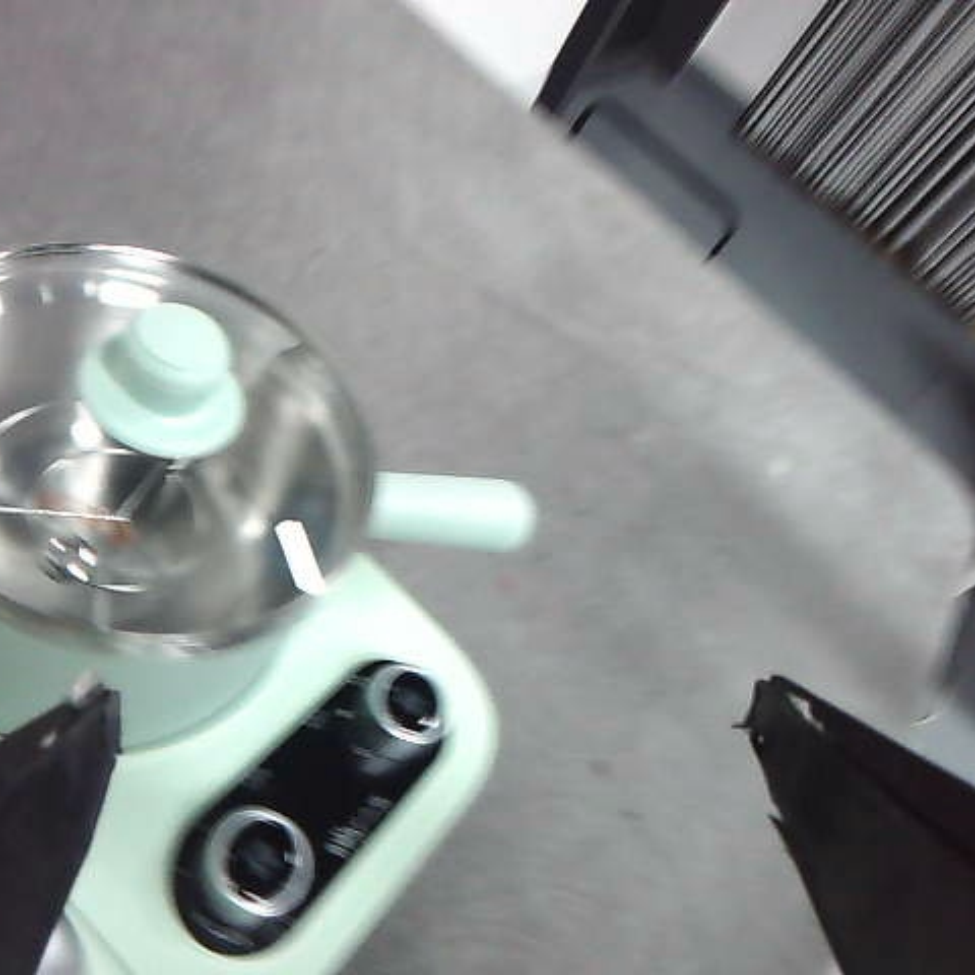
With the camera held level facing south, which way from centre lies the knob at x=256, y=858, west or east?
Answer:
east
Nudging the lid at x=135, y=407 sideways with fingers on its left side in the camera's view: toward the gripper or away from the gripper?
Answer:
toward the gripper
